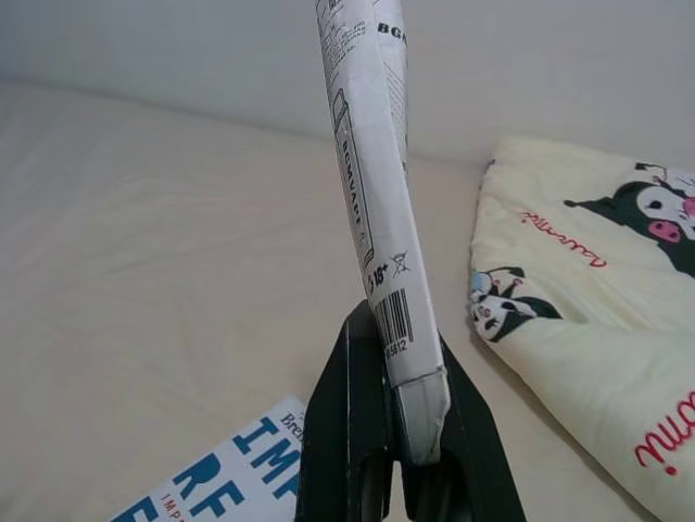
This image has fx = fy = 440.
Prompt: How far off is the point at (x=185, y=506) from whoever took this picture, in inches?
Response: approximately 14.7 inches

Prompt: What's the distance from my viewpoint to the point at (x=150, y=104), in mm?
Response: approximately 1019 millimeters

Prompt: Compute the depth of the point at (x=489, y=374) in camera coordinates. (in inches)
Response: approximately 20.0 inches

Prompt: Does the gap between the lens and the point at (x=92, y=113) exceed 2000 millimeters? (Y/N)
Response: N

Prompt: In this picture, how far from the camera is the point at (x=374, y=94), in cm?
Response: approximately 8.8 centimeters

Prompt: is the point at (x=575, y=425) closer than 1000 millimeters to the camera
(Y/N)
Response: Y

